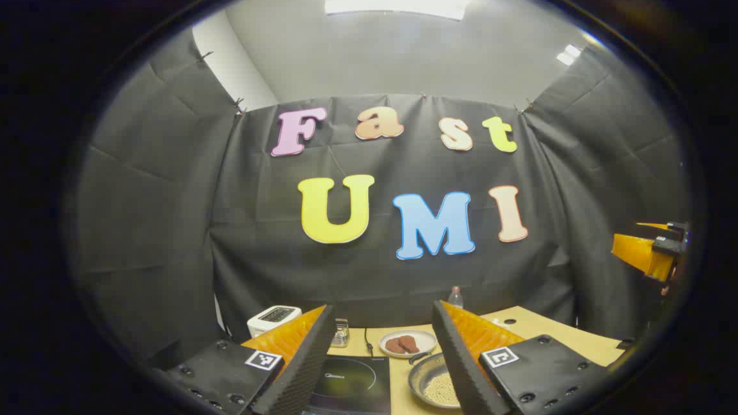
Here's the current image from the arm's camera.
Query: Now determine: the surface at (x=344, y=212) or the surface at (x=311, y=362), which is farther from the camera?
Result: The surface at (x=344, y=212) is the more distant one.
Query: Depth reading at the surface at (x=407, y=74)? In inches, please. No need to be exact.
Result: 74 in, roughly.
Query: how far the surface at (x=346, y=224) from the surface at (x=221, y=223)
In inches, please. No need to be exact.
Result: My estimate is 27 in.
Query: Under 20 in from the camera, the surface at (x=491, y=285)?
Result: nope
Query: Depth reading at the surface at (x=311, y=215)? In inches, please. No need to be exact.
Result: Estimated at 36 in.
